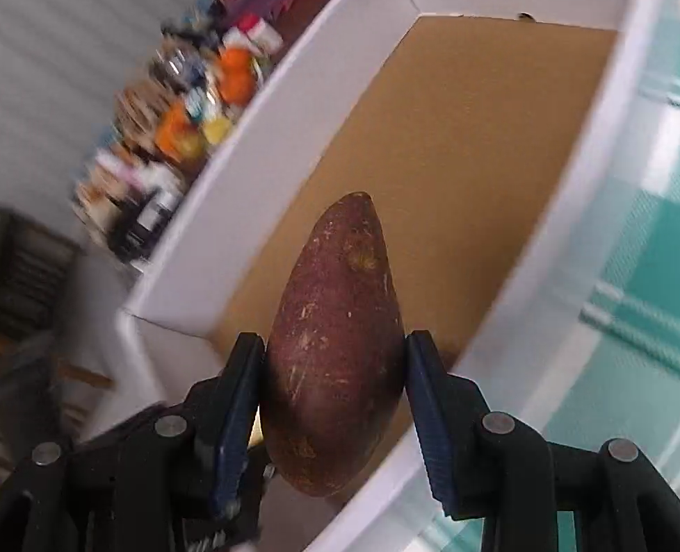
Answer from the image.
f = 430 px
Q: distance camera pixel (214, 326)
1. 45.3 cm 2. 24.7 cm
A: 1
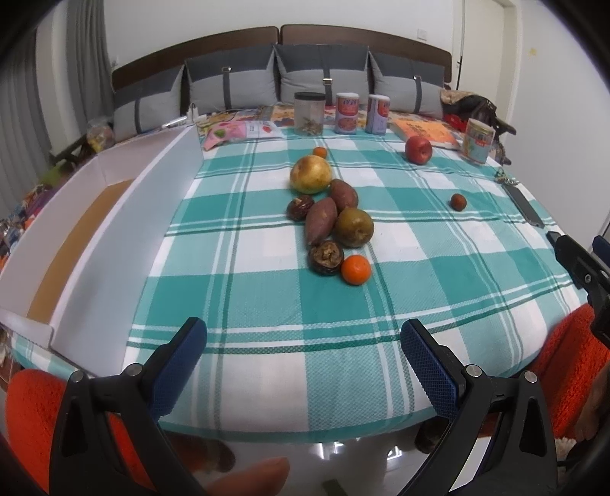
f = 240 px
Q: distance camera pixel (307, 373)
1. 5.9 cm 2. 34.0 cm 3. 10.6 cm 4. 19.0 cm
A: 4
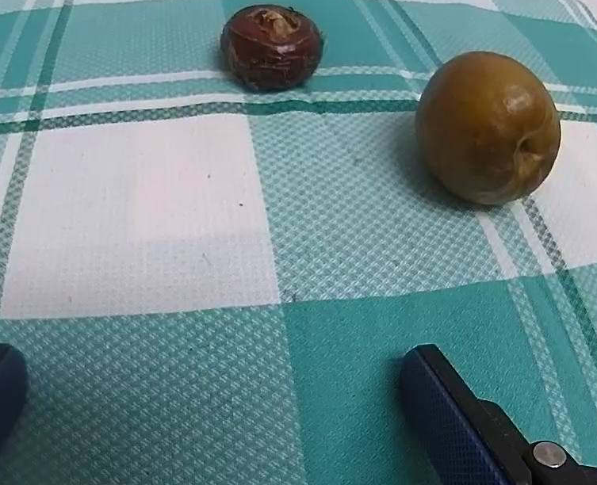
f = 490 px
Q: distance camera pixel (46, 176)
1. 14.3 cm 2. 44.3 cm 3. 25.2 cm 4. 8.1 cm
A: 1
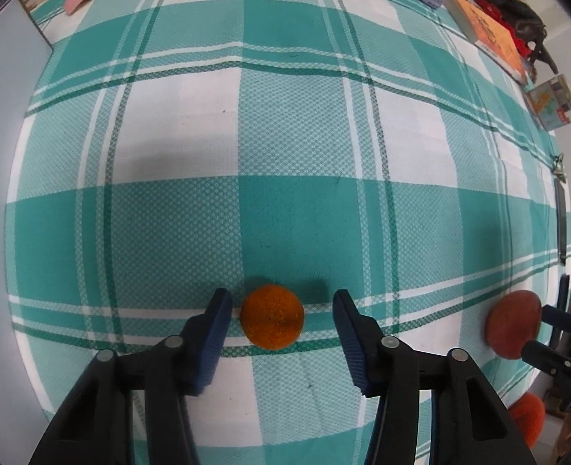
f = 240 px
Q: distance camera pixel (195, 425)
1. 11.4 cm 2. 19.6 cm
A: 1
